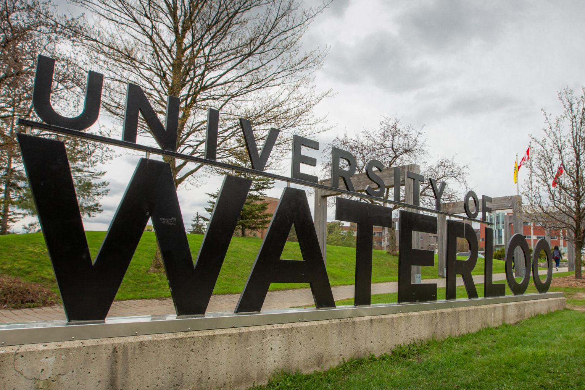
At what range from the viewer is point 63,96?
10866 millimetres

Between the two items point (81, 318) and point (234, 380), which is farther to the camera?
point (234, 380)

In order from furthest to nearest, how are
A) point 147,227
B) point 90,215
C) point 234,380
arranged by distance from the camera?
point 147,227 > point 90,215 > point 234,380

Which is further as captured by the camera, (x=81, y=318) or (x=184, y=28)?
(x=184, y=28)

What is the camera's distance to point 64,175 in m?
3.14

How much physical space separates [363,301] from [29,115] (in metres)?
9.57

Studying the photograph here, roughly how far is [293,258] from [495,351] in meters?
12.4

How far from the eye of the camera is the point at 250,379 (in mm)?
3981

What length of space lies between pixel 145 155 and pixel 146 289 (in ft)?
25.6

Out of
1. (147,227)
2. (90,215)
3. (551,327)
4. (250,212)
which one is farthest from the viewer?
(250,212)

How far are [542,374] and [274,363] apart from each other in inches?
113

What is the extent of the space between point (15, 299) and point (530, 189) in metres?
17.5

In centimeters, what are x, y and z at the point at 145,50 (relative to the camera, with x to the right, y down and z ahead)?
(-453, -444, 1220)

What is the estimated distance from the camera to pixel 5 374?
8.89 feet

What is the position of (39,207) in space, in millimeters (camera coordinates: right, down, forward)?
(-1881, 90, 3002)

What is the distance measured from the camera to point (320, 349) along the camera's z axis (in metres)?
4.63

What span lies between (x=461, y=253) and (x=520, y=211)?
41.1 feet

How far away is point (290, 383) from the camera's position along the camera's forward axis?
4.11m

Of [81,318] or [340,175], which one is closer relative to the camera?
[81,318]

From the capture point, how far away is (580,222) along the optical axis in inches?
603

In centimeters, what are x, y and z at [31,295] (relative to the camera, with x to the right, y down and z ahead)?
(-562, 216, 880)

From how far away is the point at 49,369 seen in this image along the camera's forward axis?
2.88 m

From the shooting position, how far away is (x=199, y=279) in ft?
12.7
